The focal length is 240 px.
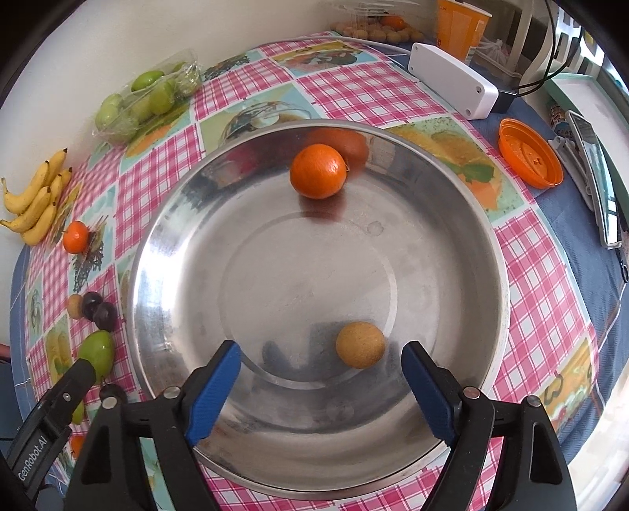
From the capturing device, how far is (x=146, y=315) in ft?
0.43

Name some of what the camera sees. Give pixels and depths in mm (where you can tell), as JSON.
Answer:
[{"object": "orange lid", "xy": [528, 153]}, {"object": "tangerine", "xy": [319, 170], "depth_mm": 133}, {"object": "white box", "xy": [451, 80]}, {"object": "steel bowl", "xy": [165, 219], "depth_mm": 143}, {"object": "orange cup", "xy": [462, 28]}, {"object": "small tan fruit", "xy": [360, 345], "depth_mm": 117}]

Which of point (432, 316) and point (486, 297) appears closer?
point (486, 297)

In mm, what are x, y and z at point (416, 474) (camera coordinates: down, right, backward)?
(125, 61, -105)

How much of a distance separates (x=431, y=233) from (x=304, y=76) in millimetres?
234

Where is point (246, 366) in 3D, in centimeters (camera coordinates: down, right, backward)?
(5.6, -4.5, -14.0)

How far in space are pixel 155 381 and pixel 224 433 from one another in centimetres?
5.3

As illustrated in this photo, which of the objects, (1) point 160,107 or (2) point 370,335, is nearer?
(2) point 370,335

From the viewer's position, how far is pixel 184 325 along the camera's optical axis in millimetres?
149

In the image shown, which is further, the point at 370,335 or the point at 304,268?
the point at 304,268

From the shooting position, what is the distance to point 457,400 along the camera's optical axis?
0.07m

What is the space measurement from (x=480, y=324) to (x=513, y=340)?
0.05m

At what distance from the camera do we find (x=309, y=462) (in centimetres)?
10.7

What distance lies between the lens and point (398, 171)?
144 mm

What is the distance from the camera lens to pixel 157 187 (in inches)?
7.53

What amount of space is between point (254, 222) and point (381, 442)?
0.17 meters

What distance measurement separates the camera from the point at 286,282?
0.497ft

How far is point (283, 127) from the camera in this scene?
0.15m
